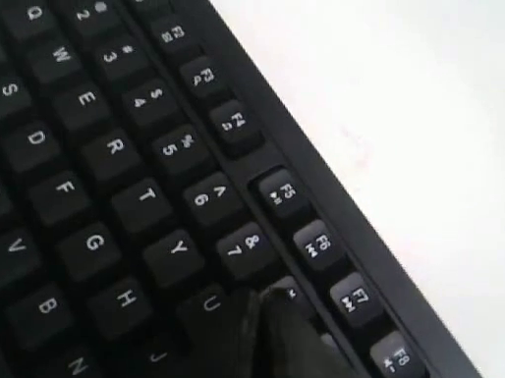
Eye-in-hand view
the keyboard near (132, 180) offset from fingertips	left: 3.8 cm, then up: 3.2 cm, then forward: 4.1 cm
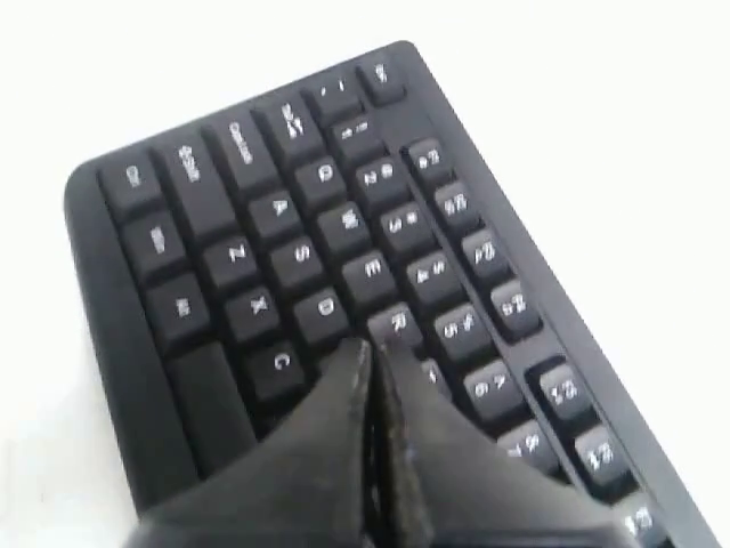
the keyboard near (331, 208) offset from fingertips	left: 1.2 cm, then up: 2.0 cm, then forward: 8.4 cm
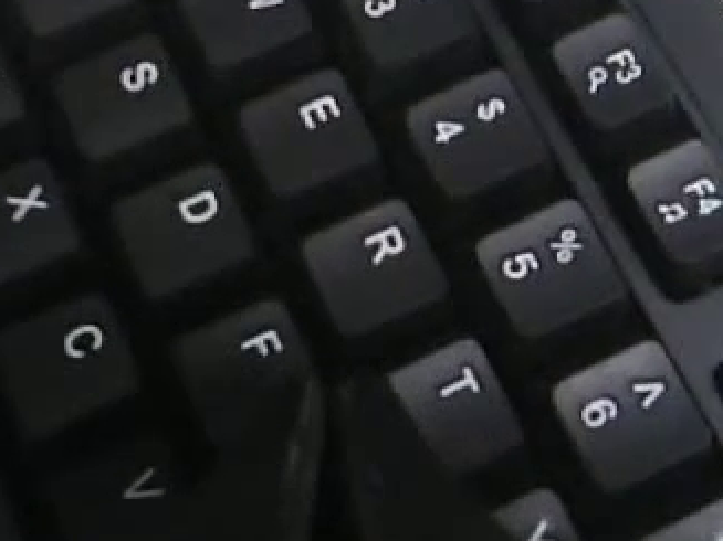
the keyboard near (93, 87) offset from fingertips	left: 2.9 cm, then up: 3.9 cm, then forward: 3.5 cm
